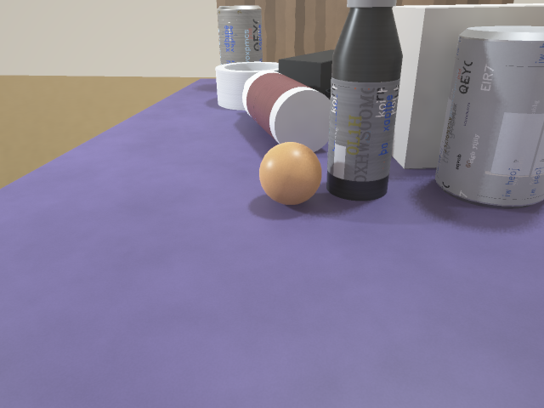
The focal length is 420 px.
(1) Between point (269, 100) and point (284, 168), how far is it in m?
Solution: 0.14
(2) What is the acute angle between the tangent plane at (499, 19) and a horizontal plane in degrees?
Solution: 90
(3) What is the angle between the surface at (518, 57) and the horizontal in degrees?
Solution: 90
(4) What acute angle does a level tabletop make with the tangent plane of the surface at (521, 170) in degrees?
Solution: 90
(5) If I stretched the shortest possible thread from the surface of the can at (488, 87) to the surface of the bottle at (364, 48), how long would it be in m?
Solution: 0.04
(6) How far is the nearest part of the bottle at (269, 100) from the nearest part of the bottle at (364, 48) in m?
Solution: 0.06
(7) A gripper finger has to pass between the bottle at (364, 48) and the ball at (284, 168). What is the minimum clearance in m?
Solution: 0.01
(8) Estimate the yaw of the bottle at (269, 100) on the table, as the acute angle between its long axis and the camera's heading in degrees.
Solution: 16
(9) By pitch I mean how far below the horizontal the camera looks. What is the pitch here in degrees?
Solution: 26
